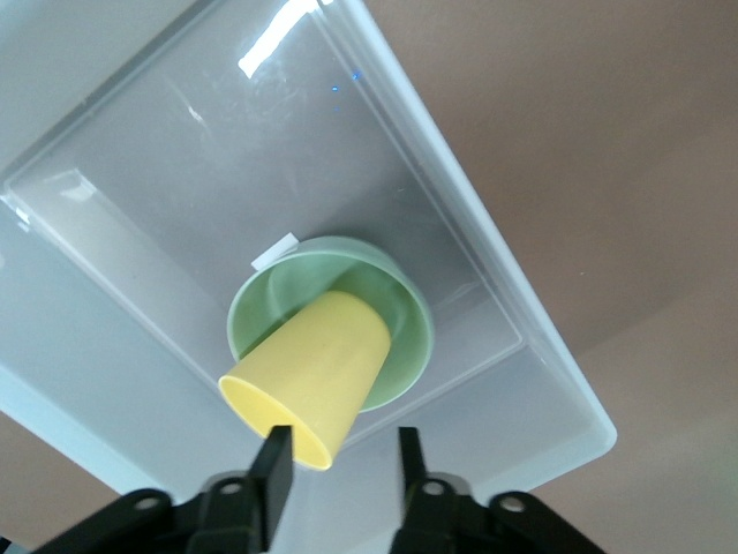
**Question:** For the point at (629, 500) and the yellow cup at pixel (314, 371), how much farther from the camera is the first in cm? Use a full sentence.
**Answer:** The distance from the camera to the point at (629, 500) exceeds that to the yellow cup at pixel (314, 371) by 18.9 centimetres.

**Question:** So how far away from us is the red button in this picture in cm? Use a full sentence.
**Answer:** I can't tell, because I don't see any red button.

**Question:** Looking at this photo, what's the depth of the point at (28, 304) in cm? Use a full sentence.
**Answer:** The distance from the camera to the point at (28, 304) is 27.8 centimetres.

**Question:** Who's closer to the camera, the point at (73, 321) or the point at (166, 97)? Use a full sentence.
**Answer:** In the comparison between the point at (73, 321) and the point at (166, 97), the closer to the camera is the point at (166, 97).

